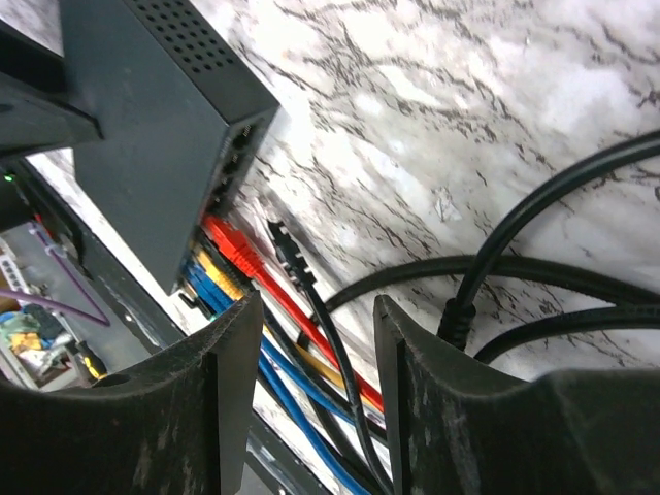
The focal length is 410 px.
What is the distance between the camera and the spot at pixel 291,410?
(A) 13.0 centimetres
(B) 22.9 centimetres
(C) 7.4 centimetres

B

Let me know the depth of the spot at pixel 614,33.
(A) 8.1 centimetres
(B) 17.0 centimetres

A

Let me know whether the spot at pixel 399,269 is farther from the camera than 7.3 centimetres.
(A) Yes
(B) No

A

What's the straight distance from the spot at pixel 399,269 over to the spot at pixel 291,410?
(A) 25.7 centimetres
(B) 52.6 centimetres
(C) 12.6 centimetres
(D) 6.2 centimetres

C

